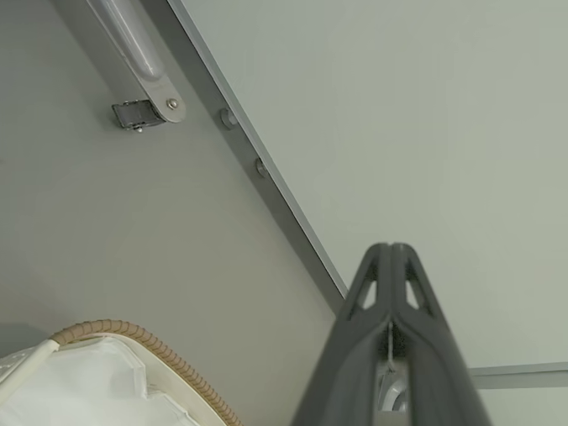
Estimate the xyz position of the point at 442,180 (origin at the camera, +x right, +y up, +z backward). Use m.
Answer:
(0.242, 0.052, -0.602)

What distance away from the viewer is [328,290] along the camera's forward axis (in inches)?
35.37

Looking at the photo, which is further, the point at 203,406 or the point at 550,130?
the point at 550,130

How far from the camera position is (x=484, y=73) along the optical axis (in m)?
0.498

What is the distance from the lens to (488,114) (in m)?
0.521

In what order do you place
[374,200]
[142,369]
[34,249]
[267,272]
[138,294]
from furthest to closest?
1. [267,272]
2. [374,200]
3. [138,294]
4. [34,249]
5. [142,369]

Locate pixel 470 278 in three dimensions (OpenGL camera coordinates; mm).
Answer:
(328, -116, -678)

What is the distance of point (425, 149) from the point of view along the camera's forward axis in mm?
588

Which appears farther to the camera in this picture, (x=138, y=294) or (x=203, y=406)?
(x=138, y=294)

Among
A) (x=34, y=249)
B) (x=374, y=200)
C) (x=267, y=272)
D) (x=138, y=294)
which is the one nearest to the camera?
(x=34, y=249)

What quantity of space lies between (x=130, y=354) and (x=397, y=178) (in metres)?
0.432

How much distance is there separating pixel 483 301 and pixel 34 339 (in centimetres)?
65.3

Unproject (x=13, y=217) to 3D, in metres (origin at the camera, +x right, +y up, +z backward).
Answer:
(-0.271, -0.005, -0.483)

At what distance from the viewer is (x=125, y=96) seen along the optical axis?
622 mm

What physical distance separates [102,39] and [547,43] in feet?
1.873

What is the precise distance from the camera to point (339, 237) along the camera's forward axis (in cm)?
74.5

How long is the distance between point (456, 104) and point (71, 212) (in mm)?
495

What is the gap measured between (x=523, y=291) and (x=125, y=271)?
2.022 feet

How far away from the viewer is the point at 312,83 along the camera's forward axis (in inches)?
23.98

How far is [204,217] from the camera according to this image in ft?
2.238

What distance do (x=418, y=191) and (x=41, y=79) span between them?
19.89 inches

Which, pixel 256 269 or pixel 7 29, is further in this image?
pixel 256 269

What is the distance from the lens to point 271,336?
735mm
